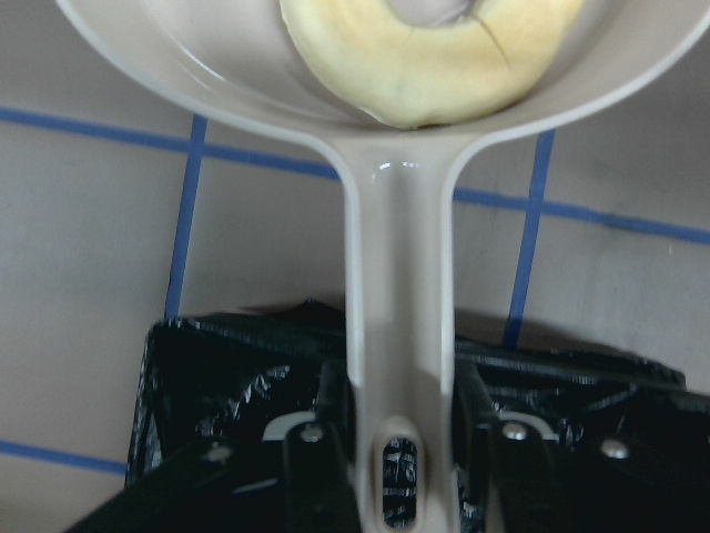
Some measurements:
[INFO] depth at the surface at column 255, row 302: 37 centimetres
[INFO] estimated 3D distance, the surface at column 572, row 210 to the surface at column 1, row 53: 41 centimetres
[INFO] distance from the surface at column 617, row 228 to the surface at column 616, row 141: 6 centimetres
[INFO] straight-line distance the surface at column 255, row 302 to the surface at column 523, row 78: 24 centimetres
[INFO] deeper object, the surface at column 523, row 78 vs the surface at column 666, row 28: The surface at column 523, row 78
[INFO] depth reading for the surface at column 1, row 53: 36 centimetres
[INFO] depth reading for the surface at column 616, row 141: 36 centimetres
